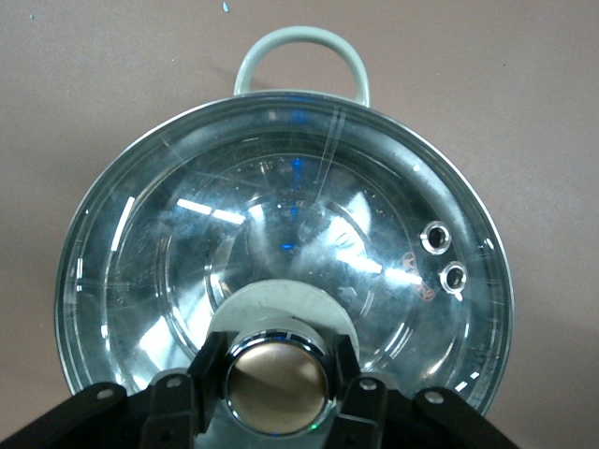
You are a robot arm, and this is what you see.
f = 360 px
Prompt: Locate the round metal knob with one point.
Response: <277, 382>

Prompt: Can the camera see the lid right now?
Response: Yes.

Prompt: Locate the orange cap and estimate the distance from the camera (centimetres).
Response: I can't find the orange cap in this picture.

